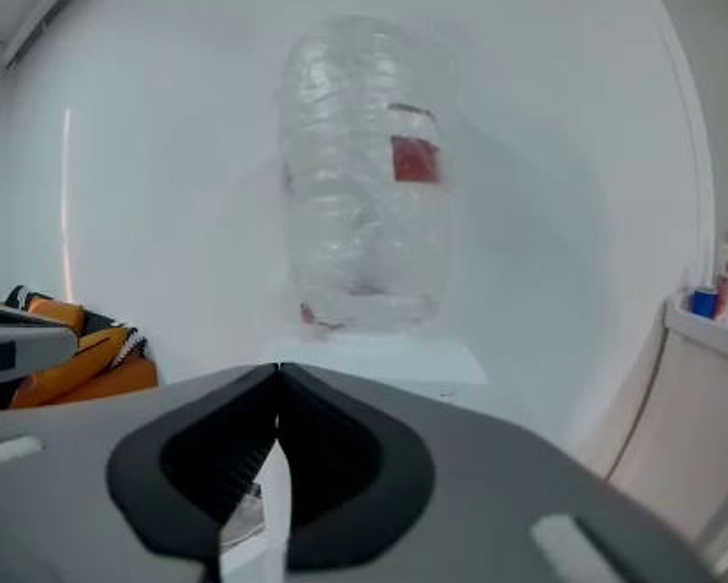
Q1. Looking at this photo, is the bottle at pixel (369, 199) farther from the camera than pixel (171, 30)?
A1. Nope.

